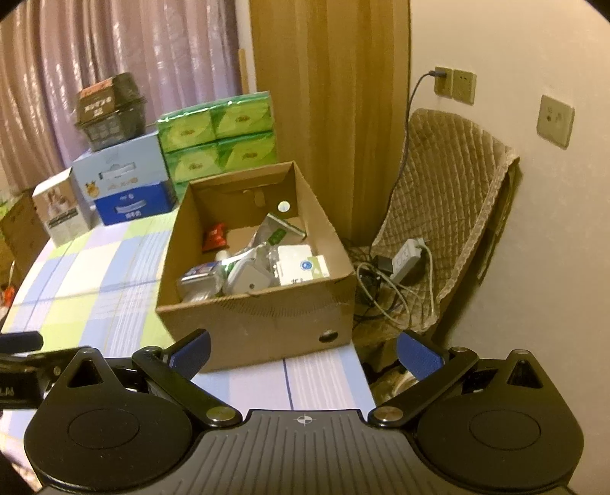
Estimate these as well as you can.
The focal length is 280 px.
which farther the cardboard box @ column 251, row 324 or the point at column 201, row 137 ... the point at column 201, row 137
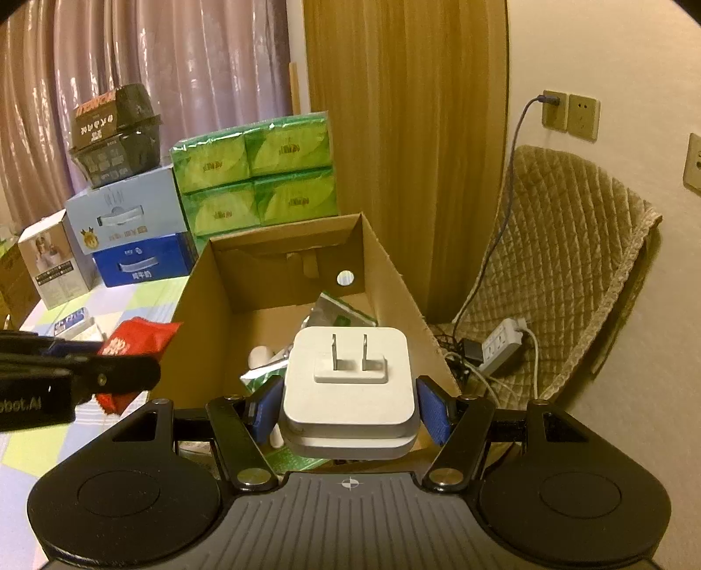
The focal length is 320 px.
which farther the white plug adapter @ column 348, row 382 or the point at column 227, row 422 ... the white plug adapter @ column 348, row 382
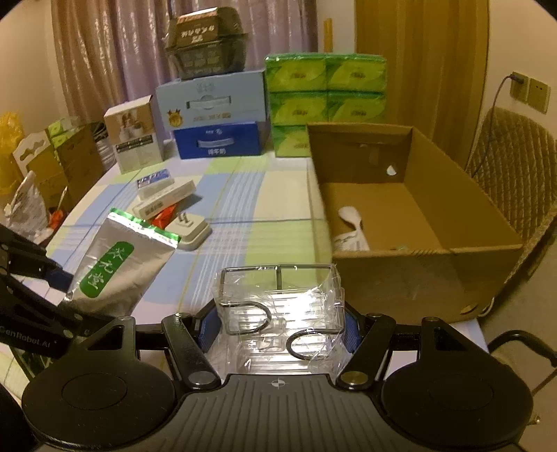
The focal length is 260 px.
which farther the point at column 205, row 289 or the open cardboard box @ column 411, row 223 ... the open cardboard box @ column 411, row 223
